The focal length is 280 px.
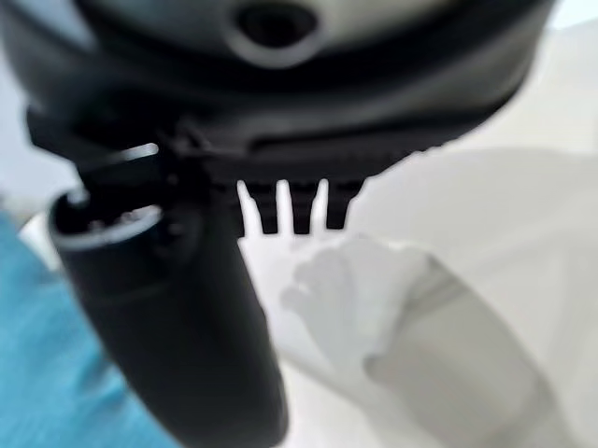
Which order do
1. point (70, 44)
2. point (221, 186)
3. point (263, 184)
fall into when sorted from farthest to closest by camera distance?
point (263, 184), point (221, 186), point (70, 44)

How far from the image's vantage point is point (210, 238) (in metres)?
0.07

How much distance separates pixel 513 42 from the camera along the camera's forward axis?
2.00 inches

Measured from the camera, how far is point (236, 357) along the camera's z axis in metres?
0.08

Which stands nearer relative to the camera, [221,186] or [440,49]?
[440,49]

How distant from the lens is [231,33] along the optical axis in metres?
0.04

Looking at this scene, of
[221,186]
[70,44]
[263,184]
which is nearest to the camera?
[70,44]

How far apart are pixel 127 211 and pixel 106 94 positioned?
23mm

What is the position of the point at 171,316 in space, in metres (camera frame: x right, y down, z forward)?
(-0.030, 0.019, 0.067)

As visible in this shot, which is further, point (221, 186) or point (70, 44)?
point (221, 186)

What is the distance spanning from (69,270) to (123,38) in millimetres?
45

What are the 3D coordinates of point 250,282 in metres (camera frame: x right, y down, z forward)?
(-0.015, 0.015, 0.088)

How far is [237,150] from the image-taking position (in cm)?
6.2

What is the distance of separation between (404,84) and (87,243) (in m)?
0.07

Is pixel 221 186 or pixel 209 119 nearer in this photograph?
pixel 209 119

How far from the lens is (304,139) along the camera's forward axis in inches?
2.43

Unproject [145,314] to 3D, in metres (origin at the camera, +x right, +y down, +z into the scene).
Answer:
(-0.035, 0.018, 0.064)

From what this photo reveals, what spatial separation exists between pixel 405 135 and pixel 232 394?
0.290 ft

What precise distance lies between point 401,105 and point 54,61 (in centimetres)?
6.1

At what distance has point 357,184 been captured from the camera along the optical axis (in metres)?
0.12

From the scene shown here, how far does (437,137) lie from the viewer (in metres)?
0.07

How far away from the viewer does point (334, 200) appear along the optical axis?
133mm
